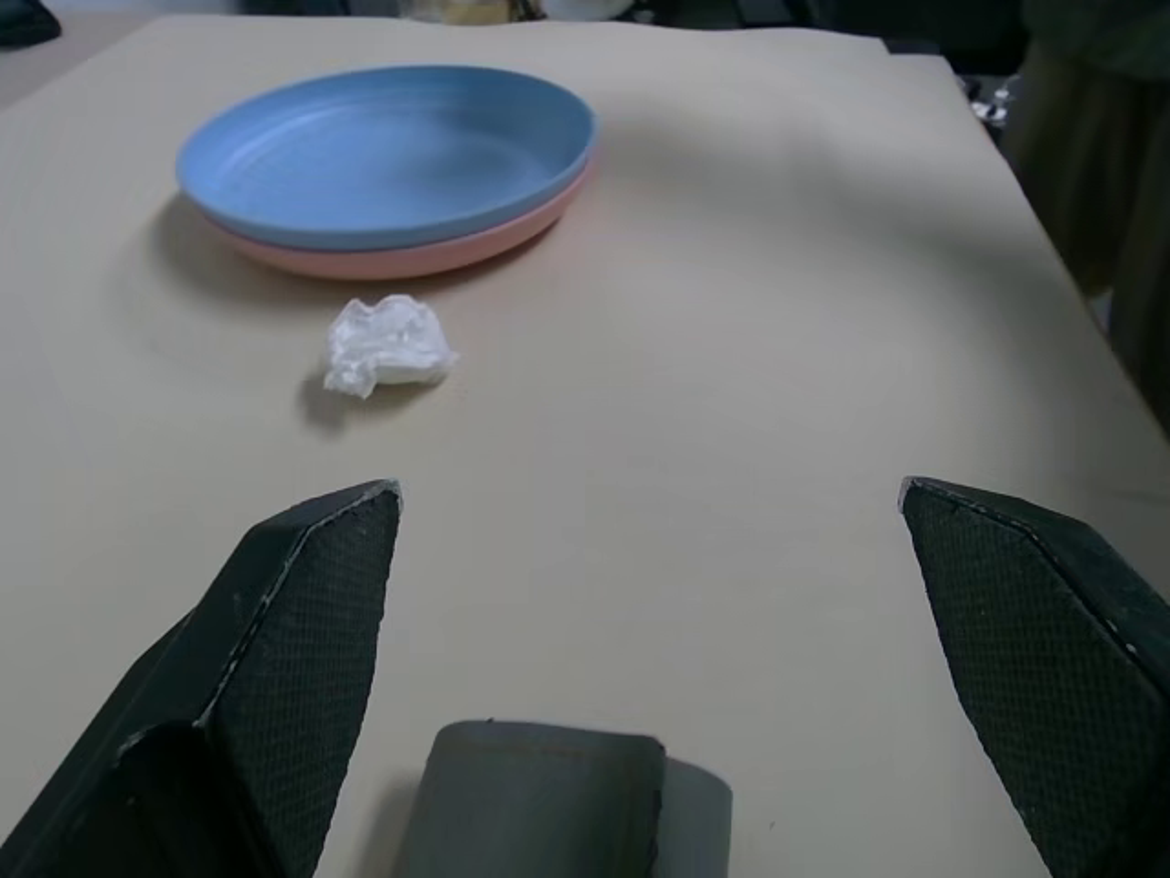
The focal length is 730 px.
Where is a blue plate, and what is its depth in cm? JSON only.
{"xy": [392, 156], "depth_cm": 38.9}
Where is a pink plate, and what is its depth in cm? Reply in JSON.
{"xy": [472, 247], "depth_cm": 30.3}
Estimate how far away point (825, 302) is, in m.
0.309
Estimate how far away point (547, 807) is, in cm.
13.7
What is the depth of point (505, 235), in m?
0.310
